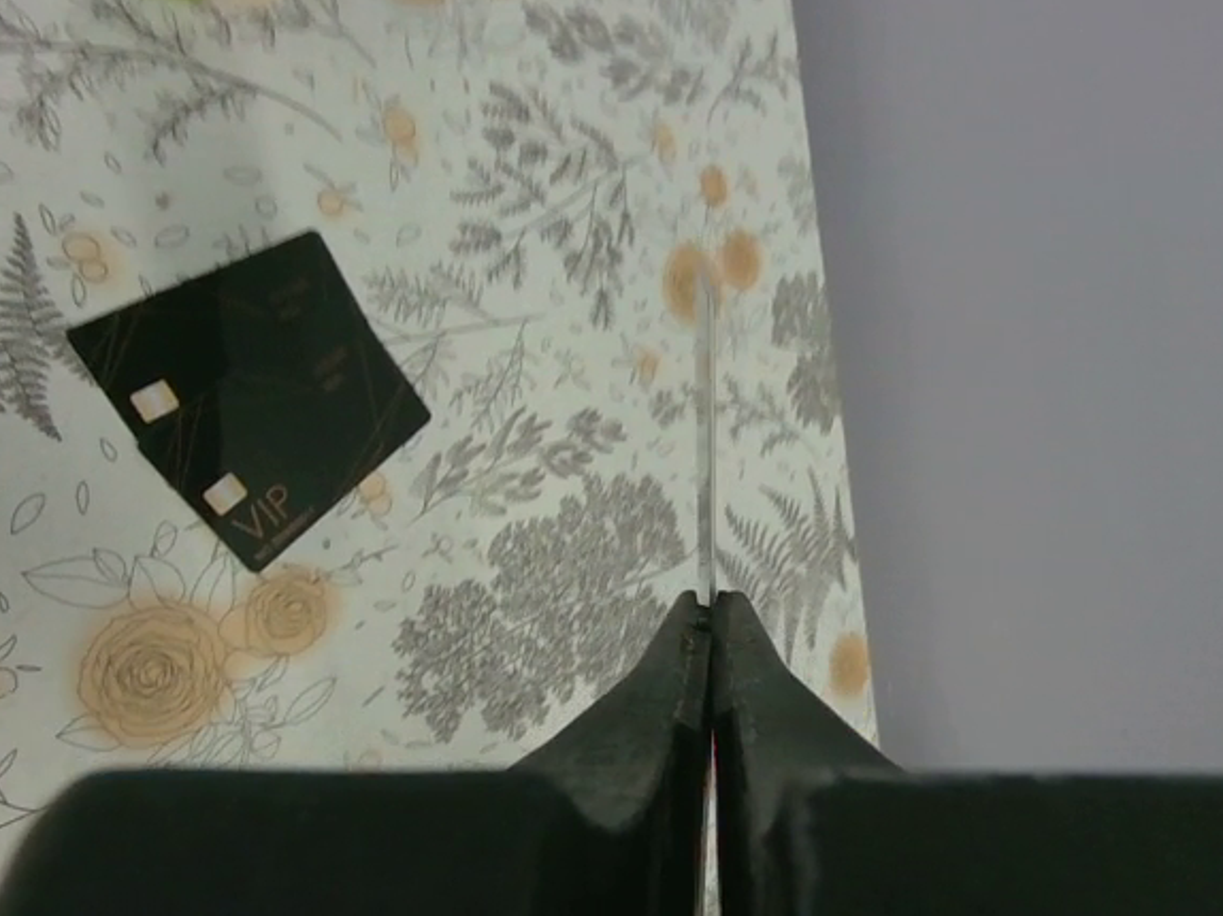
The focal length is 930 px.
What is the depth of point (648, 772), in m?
0.08
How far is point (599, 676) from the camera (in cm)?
39.8
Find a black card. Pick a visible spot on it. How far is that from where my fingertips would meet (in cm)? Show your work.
Where the fingertips would meet: pixel (713, 614), depth ≈ 14.9 cm
Black card: pixel (267, 403), depth ≈ 29.6 cm
Ahead = object depth - fingertip depth = 29.6 - 14.9 = 14.7 cm
Right of the fingertips ≈ -14.5 cm
Down from the fingertips ≈ -5.0 cm
Straight-line distance = √(ahead² + right² + down²) = √(14.7² + (-14.5)² + (-5.0)²) = 21.2 cm
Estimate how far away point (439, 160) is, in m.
0.34
